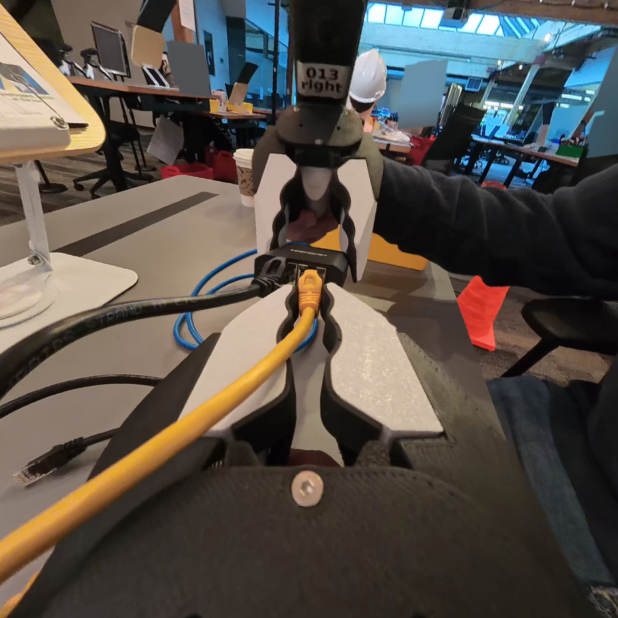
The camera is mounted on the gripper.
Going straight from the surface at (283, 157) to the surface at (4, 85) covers 0.28 m.
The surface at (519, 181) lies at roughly 4.80 m from the camera.
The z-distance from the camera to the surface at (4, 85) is 0.24 m.
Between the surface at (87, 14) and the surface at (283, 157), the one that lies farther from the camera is the surface at (87, 14).
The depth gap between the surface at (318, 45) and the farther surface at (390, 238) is 0.15 m.
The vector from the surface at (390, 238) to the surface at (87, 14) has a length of 8.19 m.
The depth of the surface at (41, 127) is 0.24 m.
